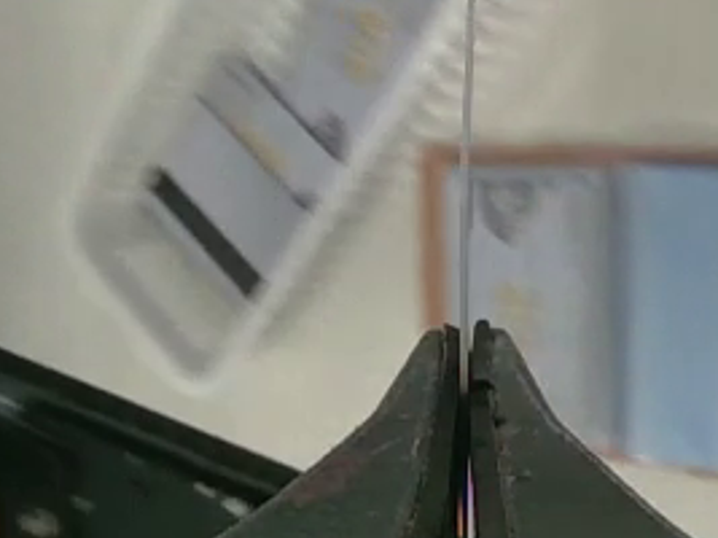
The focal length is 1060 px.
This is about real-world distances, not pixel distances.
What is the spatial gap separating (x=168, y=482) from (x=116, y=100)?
0.173 metres

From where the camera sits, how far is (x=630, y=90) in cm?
32.9

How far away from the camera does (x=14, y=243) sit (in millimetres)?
531

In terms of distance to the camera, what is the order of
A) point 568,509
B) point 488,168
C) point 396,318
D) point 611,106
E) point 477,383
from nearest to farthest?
point 568,509
point 477,383
point 611,106
point 488,168
point 396,318

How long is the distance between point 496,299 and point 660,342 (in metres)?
0.060

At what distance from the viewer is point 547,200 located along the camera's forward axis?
346mm

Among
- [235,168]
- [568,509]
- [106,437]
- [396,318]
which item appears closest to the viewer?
[568,509]

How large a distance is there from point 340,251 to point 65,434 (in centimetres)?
19.6

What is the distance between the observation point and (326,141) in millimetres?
406

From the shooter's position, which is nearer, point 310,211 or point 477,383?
point 477,383

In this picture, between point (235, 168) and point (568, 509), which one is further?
point (235, 168)

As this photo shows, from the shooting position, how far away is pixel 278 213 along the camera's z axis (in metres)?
0.424

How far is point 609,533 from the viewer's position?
78 mm

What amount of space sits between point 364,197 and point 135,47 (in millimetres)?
132

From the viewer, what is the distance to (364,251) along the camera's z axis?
40.3cm

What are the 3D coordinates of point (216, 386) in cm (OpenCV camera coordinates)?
(-5.4, 4.5, 42.2)

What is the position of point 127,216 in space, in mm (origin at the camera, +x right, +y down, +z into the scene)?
(-96, -23, 457)

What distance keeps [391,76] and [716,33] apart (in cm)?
12.3

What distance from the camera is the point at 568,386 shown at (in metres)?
0.353

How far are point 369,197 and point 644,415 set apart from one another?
131mm

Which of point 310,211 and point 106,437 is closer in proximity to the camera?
point 310,211

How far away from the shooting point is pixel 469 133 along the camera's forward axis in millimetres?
368

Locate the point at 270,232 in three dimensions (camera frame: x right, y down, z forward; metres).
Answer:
(-0.034, -0.015, 0.428)
